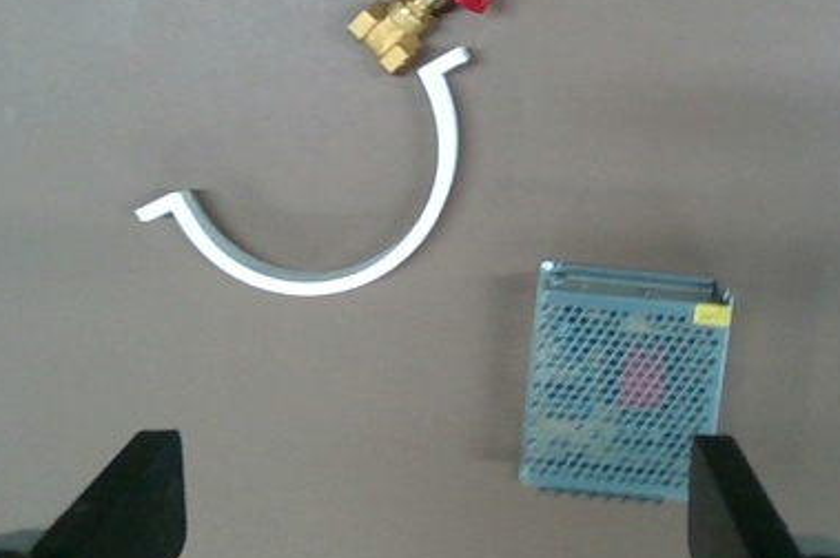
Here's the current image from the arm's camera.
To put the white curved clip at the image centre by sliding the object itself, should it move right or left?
Right.

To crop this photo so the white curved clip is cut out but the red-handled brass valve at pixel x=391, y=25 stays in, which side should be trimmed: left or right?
Left.

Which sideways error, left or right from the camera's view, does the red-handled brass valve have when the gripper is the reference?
Left.

